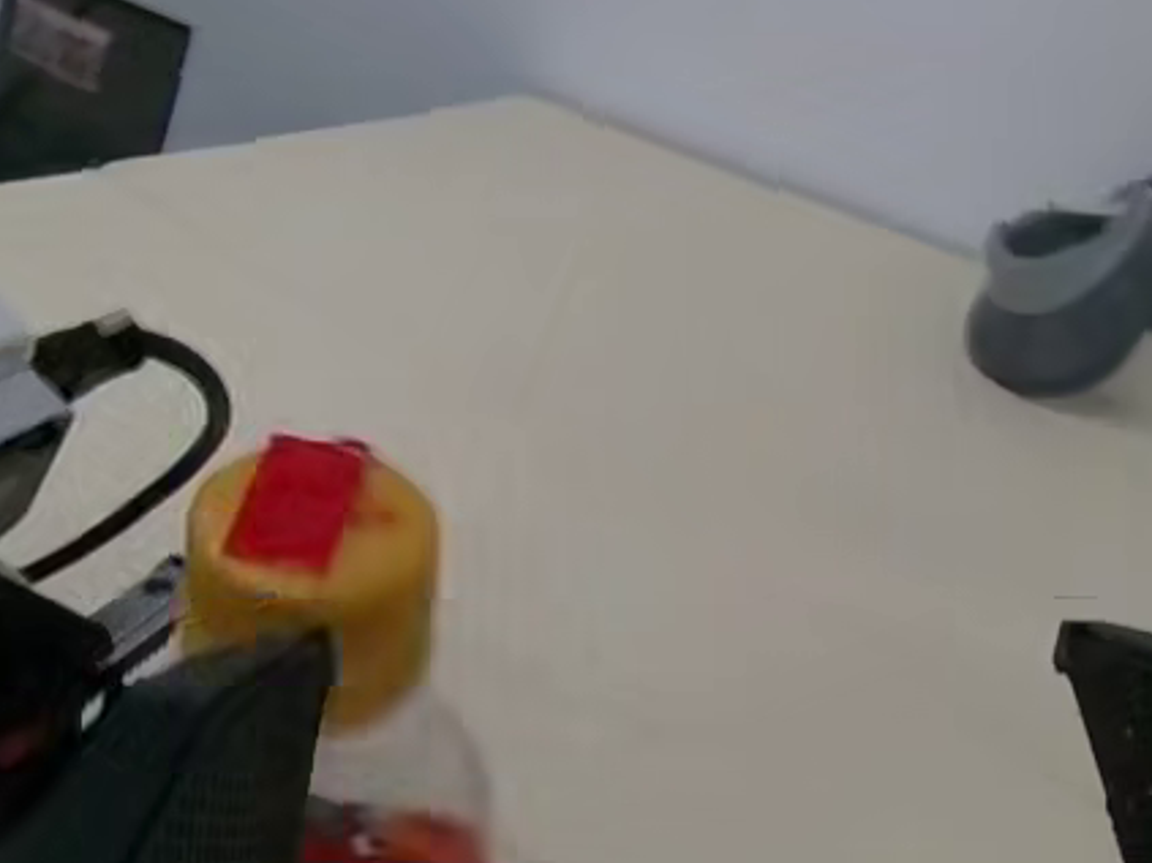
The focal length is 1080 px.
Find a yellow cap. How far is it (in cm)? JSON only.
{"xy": [371, 594], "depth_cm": 11.6}
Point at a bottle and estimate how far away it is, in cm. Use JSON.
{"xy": [311, 534], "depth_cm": 11.5}
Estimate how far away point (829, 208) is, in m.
0.76
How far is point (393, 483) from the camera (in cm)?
12.2
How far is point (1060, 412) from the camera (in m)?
0.54
